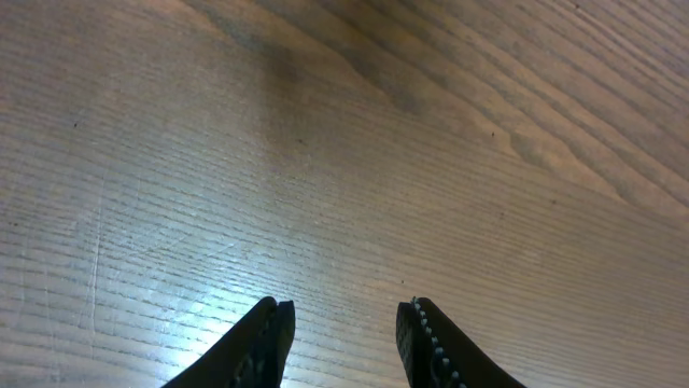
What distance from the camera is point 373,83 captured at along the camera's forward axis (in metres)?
0.18

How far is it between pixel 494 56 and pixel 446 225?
0.10m

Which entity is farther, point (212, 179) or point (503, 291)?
point (503, 291)

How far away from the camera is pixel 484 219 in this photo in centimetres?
21.4

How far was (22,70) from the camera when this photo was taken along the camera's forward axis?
0.483 feet

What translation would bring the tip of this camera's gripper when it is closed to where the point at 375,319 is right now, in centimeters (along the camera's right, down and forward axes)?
(1.7, 4.1, 11.4)

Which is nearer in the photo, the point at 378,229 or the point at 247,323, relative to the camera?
the point at 247,323

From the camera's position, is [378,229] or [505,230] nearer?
[378,229]

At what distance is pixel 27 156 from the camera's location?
15.3 centimetres

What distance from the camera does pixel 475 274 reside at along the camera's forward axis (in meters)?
0.22

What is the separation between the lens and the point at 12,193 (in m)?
0.15

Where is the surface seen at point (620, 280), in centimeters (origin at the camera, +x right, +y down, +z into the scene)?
(19.8, 6.2, 25.0)

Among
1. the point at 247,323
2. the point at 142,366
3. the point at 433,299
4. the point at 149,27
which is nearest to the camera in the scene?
the point at 247,323

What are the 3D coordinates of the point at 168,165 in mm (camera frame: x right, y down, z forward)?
(-86, -14, 167)

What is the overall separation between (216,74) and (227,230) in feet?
0.25

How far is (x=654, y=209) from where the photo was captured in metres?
0.24

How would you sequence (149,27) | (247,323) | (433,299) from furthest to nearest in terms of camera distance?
(433,299)
(149,27)
(247,323)

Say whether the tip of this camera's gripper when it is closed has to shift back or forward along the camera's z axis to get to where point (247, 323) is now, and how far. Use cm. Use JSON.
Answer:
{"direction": "back", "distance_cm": 2.1}

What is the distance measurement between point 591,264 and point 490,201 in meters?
0.10

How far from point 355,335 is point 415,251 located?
2.41 inches

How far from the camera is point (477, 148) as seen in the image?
0.669 ft

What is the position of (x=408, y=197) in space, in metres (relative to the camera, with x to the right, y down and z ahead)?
(0.035, 0.002, 0.199)

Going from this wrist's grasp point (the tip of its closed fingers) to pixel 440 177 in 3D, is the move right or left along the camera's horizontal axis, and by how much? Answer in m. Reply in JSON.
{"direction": "right", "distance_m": 0.055}

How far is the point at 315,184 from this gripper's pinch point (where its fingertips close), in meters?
0.10

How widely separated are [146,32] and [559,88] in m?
0.23

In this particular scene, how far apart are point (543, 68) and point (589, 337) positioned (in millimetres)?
196

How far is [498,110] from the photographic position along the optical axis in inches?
7.98
